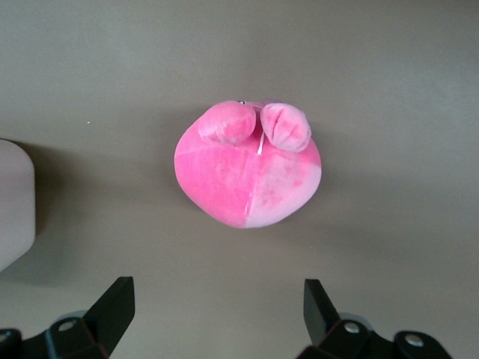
The side-to-side move that centers the gripper on the toy at (248, 167) is 2.0 centimeters right.
Seen from the hand camera, aiming at the toy at (248, 167) calls for a shift up.
